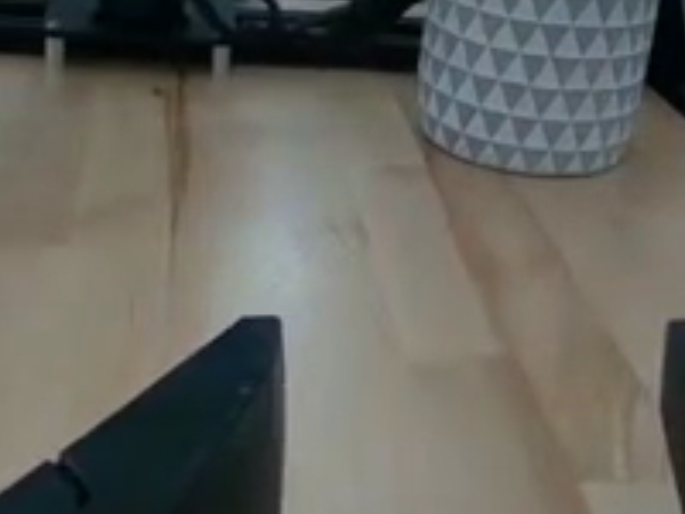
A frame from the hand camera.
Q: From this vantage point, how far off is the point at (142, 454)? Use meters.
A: 0.078
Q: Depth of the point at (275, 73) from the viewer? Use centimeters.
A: 74.2
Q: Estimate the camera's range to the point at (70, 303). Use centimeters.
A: 45.9
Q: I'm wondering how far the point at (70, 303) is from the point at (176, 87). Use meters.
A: 0.275
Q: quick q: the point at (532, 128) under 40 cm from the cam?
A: No
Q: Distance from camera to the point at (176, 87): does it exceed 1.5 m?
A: No
